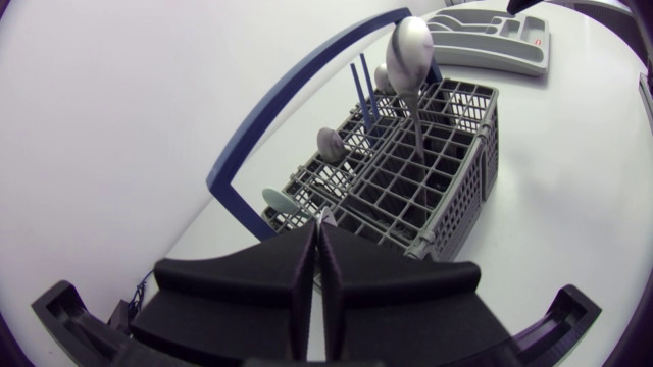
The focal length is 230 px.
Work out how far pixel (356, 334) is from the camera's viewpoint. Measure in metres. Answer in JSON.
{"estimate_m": 0.032}
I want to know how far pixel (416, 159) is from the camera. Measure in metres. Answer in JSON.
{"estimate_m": 0.165}
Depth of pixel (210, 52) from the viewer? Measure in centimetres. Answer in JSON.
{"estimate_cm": 51.6}
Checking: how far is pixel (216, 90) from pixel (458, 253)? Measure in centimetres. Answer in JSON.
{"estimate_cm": 62.5}
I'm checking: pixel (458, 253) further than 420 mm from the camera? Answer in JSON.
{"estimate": false}
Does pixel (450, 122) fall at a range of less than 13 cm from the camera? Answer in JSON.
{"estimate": false}
